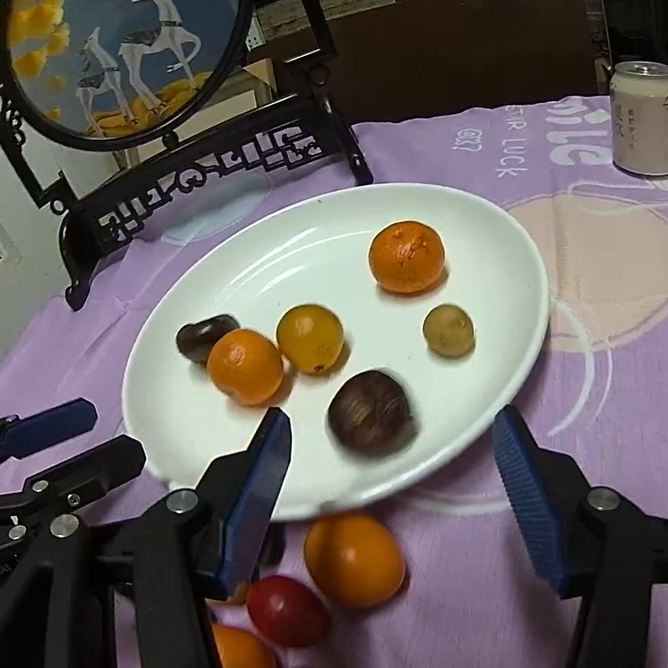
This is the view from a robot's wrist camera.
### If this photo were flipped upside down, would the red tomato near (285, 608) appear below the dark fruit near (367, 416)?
no

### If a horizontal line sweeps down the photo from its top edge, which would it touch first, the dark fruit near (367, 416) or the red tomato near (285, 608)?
the dark fruit

